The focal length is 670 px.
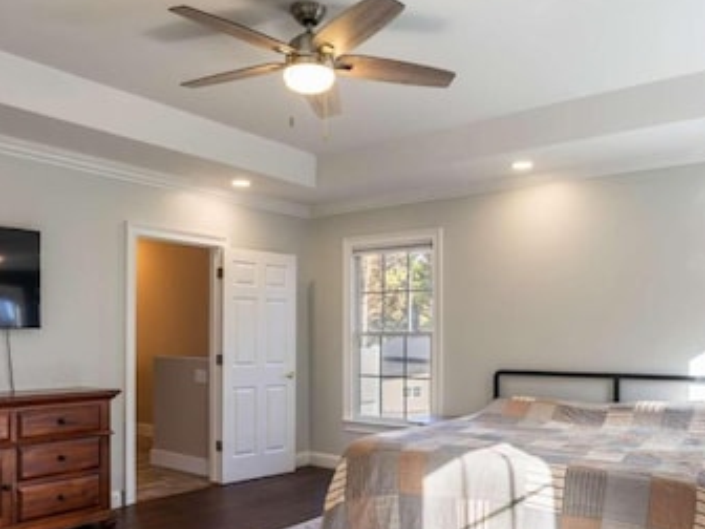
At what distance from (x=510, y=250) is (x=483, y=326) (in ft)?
2.07

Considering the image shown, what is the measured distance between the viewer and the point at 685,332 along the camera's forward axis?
172 inches

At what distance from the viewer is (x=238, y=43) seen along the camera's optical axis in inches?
137

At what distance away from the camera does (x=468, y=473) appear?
3085mm

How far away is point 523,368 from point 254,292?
2321 millimetres

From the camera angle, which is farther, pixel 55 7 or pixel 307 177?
pixel 307 177

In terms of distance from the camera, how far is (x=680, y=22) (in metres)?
3.18

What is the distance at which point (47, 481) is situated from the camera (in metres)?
3.90

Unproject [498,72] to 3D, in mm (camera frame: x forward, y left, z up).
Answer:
(3831, -813, 1052)

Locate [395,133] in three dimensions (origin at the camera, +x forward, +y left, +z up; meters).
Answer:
(5.00, -0.32, 0.94)

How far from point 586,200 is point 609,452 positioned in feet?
7.27

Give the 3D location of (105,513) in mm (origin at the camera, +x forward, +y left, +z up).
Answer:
(4129, 1558, -1576)

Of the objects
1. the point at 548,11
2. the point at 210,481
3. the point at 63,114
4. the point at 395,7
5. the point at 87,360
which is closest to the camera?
the point at 395,7

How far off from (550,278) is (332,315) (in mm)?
2126

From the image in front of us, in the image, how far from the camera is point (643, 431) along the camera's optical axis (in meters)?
3.85

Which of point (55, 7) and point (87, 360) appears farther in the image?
point (87, 360)

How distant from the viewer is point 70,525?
395 centimetres

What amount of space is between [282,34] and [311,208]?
3049 millimetres

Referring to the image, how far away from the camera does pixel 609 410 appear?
4213 mm

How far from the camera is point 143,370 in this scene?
7.62 m

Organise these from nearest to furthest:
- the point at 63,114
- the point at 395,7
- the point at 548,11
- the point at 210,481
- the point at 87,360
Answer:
1. the point at 395,7
2. the point at 548,11
3. the point at 63,114
4. the point at 87,360
5. the point at 210,481

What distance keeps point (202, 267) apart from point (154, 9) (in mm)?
4204

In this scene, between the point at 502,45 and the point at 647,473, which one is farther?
the point at 502,45
